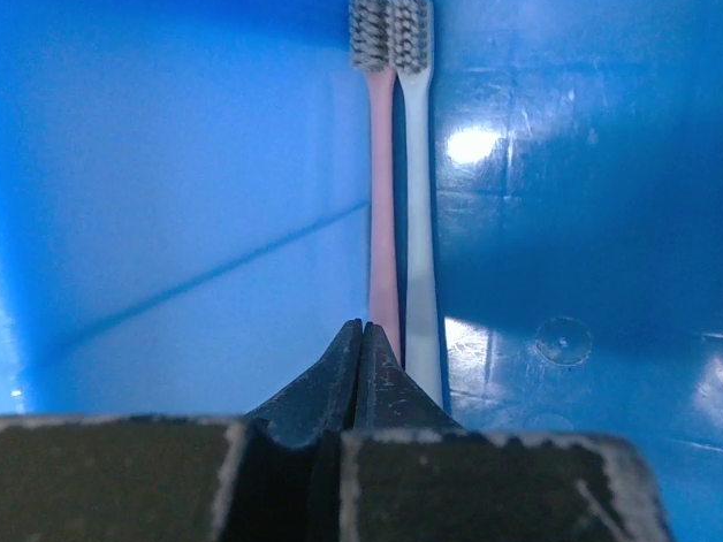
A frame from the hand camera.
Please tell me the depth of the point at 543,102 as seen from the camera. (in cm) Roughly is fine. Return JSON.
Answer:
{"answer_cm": 13}
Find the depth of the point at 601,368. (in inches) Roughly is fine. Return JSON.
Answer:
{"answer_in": 6}
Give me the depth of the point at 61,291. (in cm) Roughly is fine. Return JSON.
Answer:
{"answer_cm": 7}
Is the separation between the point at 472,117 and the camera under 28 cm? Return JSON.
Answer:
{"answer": true}
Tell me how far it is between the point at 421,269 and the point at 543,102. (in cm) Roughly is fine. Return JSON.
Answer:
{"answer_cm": 6}
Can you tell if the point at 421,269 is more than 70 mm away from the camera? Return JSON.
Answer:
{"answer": true}
